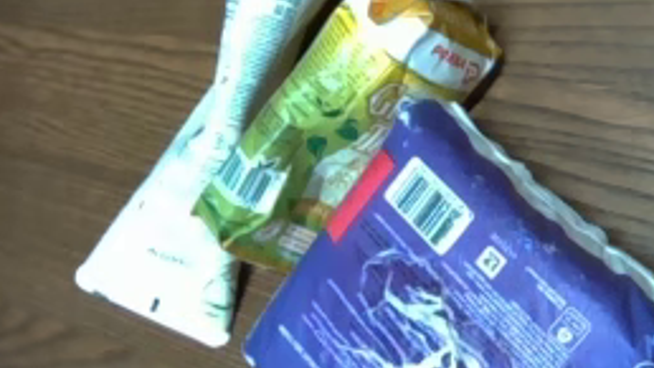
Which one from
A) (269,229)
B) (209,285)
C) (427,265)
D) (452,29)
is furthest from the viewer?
(209,285)

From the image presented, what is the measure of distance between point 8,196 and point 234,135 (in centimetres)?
22.9

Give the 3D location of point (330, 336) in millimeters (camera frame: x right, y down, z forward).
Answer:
(3, 55, 302)

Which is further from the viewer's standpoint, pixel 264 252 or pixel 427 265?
pixel 264 252

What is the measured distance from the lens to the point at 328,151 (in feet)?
1.044

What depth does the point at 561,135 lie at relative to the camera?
0.314 m

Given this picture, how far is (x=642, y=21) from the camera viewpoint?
29.7 centimetres

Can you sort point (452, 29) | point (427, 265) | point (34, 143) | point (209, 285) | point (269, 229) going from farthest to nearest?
point (34, 143) → point (209, 285) → point (269, 229) → point (452, 29) → point (427, 265)

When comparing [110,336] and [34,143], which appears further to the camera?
[34,143]

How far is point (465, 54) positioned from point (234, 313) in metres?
0.176

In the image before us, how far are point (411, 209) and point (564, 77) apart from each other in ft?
0.284

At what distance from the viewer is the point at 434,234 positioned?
11.04 inches

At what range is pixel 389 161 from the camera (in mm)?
294

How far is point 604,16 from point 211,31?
0.210 metres

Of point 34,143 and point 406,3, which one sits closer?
point 406,3

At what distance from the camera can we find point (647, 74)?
0.294 meters

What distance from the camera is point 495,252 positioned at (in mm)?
265

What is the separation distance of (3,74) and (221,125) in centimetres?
24.1

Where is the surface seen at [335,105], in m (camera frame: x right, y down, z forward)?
(0.005, -0.029, 0.311)

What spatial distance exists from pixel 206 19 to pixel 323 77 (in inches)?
5.85

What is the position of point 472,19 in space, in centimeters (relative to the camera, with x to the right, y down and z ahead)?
(5.7, -6.4, 31.7)

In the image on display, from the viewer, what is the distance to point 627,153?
11.67 inches

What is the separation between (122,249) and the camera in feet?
1.288
